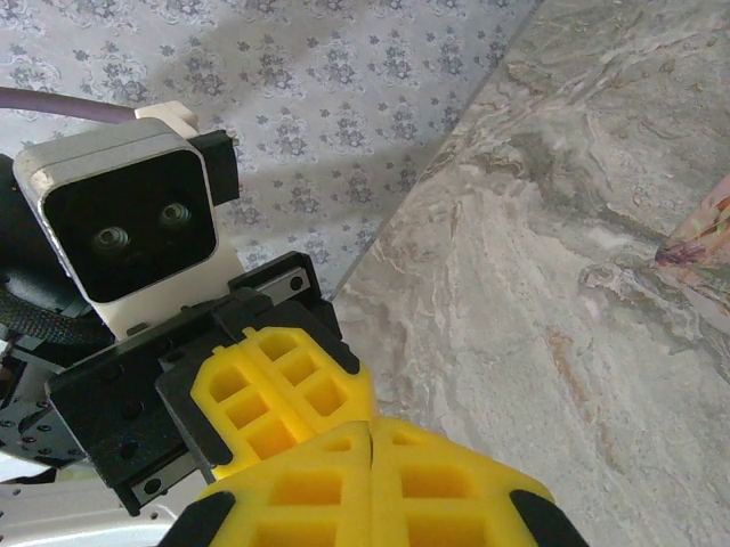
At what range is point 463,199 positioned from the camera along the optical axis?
1.773 feet

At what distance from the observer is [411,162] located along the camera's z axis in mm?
695

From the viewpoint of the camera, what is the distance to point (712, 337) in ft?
0.968

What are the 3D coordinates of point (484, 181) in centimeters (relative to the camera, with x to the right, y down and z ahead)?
(13.9, -10.9, 52.7)

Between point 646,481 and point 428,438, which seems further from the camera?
point 646,481

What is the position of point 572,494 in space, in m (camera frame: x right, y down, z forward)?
(0.147, 0.158, 0.316)

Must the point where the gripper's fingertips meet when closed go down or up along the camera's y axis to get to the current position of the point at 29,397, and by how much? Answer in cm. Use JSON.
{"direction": "down", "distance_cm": 2.5}

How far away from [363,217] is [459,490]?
642 millimetres

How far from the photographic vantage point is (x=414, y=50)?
0.624m

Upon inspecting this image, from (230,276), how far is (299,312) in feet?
0.120

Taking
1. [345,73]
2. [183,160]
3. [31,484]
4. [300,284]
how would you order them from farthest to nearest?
1. [345,73]
2. [31,484]
3. [300,284]
4. [183,160]

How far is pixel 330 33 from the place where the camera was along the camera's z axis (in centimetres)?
57.2

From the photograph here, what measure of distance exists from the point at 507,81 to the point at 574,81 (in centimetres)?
10.7

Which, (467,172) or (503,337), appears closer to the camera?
(503,337)

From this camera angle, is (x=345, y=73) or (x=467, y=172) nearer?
(x=467, y=172)

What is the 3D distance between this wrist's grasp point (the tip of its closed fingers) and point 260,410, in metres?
0.045

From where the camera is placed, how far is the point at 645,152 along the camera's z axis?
0.390 meters

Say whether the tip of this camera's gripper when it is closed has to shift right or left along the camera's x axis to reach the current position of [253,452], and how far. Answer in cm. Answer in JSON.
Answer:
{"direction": "left", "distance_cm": 2.9}

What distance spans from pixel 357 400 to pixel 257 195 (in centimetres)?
53.7

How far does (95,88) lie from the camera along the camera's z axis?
0.496 meters

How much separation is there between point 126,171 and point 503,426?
0.353 metres

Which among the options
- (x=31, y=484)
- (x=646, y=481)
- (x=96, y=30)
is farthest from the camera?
(x=96, y=30)

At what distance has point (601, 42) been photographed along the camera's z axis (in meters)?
0.484

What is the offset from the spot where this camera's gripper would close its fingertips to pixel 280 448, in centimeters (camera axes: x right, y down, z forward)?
(-2.4, 1.1, 2.5)

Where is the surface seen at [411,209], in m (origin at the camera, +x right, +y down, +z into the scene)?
(0.061, -0.089, 0.613)

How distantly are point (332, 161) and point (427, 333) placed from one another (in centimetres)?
29.8

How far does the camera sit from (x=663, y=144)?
38.0cm
